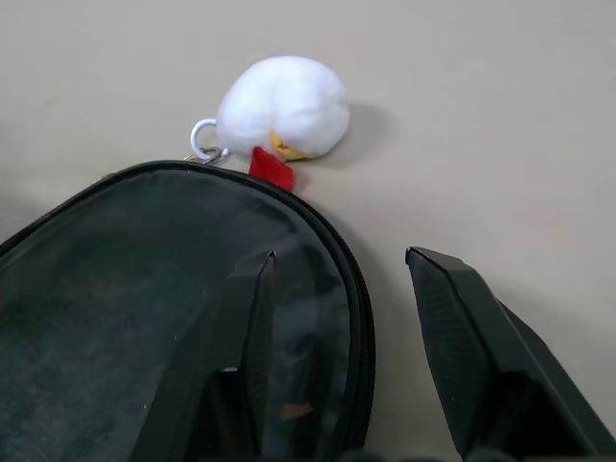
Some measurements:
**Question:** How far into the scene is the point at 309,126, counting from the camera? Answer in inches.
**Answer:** 6.3

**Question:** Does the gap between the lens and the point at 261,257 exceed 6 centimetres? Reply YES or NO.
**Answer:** YES

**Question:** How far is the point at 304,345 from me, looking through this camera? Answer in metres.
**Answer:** 0.116

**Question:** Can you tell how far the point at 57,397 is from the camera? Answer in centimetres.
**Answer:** 13.8

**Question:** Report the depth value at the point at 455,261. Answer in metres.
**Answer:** 0.087

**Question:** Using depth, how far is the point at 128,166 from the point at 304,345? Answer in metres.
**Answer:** 0.134

